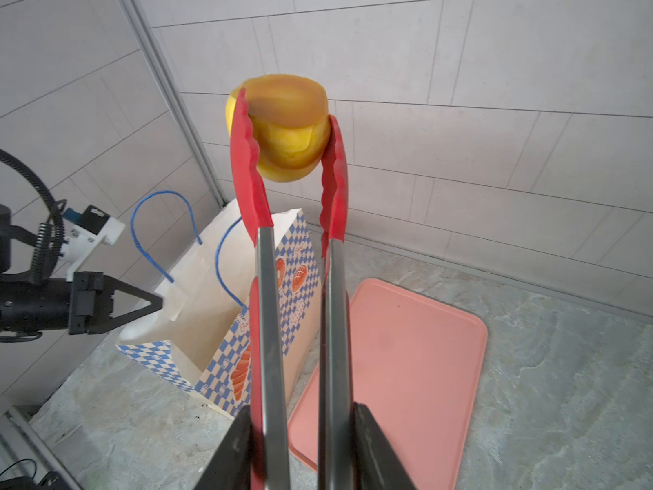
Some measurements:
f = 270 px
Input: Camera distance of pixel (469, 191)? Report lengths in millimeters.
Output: 578mm
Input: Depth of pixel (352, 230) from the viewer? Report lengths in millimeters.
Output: 795mm
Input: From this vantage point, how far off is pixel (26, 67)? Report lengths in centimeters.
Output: 48.7cm
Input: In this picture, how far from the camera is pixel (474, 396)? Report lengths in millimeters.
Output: 484mm
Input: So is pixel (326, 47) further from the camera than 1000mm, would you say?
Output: no
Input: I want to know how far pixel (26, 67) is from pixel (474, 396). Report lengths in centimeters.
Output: 98.3cm
